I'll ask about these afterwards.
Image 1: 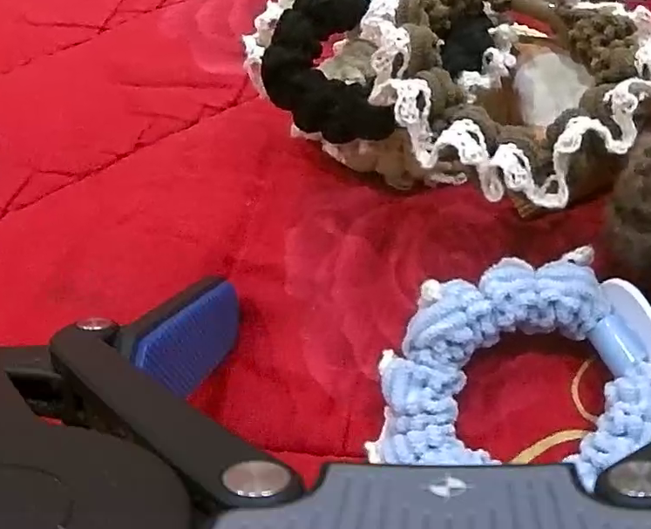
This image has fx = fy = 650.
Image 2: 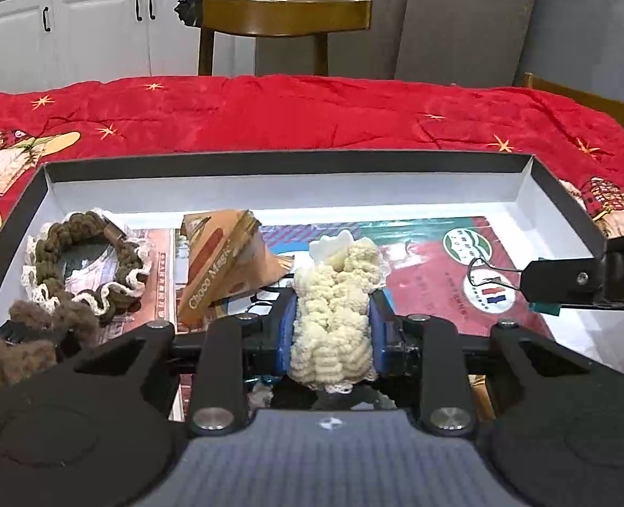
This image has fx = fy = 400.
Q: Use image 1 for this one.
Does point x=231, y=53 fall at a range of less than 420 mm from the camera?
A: yes
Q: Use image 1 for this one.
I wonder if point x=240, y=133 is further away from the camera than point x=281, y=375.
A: yes
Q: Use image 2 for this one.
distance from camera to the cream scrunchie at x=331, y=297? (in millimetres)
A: 151 mm
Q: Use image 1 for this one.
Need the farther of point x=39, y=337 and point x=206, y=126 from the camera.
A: point x=206, y=126
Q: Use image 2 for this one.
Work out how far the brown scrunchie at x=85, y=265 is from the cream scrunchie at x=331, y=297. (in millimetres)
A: 135 mm
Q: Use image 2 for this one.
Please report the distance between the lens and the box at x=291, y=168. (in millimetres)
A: 229 mm
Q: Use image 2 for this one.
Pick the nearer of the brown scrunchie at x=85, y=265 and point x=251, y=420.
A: point x=251, y=420
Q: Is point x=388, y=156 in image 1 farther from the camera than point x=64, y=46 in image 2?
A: no
